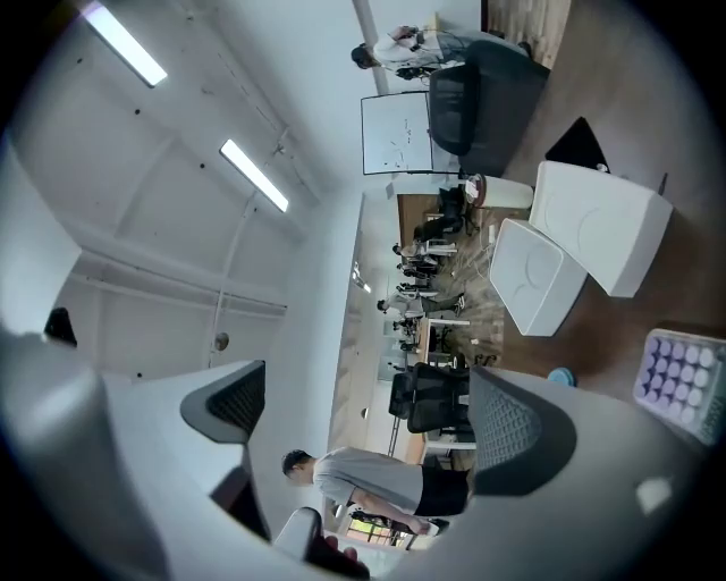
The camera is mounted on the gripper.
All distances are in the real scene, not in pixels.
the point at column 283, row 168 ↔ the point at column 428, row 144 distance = 2.42 meters
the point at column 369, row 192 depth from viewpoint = 3.38 meters
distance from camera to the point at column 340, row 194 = 3.47 meters
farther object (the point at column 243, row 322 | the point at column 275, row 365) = the point at column 275, row 365
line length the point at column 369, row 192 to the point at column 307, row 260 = 1.92 meters
